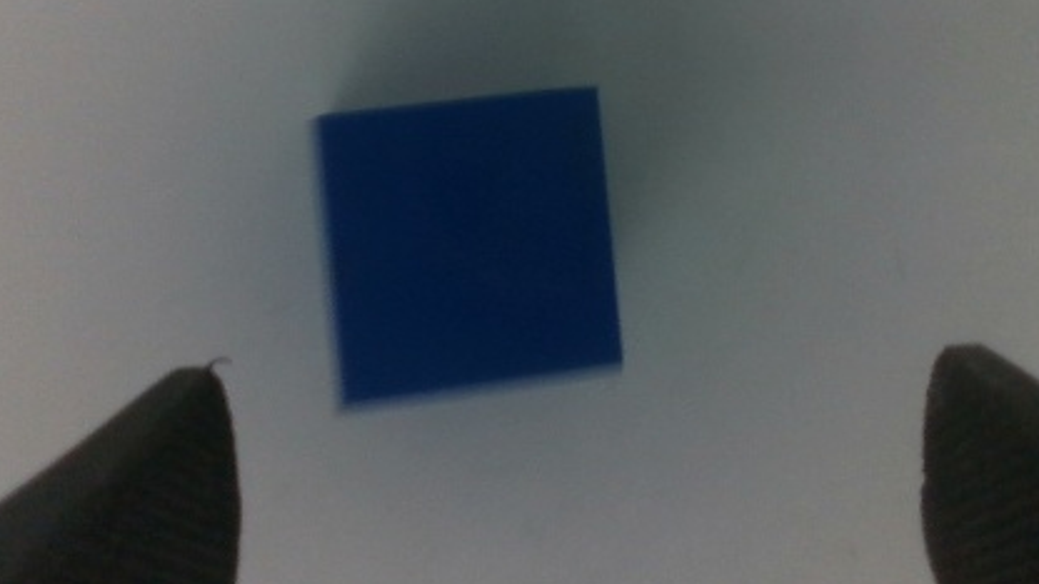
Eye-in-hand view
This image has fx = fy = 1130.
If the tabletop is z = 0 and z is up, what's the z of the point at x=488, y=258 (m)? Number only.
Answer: 0.050
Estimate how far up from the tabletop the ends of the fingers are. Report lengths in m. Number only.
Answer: 0.138
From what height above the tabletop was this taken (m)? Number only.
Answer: 0.255
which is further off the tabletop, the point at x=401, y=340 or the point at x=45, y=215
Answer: point at x=401, y=340
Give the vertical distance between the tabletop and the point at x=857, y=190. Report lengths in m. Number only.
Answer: 0.000
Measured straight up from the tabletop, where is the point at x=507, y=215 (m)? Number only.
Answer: 0.050
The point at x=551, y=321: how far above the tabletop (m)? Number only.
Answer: 0.048
